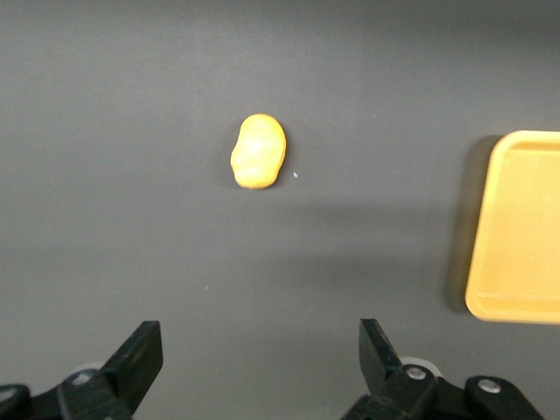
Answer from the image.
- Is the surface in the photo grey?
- Yes, the surface is grey.
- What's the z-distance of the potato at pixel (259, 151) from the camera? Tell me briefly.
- 40.4 cm or so.
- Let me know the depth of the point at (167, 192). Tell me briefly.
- Around 47.0 cm.
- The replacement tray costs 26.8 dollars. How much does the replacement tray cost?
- The replacement tray costs 26.8 dollars.
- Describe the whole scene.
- A plain grey surface fills most of the view, with a smooth, rounded yellow lump lying in the upper middle. A yellow tray with rounded corners is partly cut off by the right edge. Two black gripper parts with metal screws reach in from the bottom.
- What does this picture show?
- It shows a small, lumpy yellow object and part of a yellow tray on a grey surface, with black gripper parts at the bottom edge.
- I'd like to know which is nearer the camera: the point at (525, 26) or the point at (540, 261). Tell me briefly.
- Closer: the point at (525, 26)
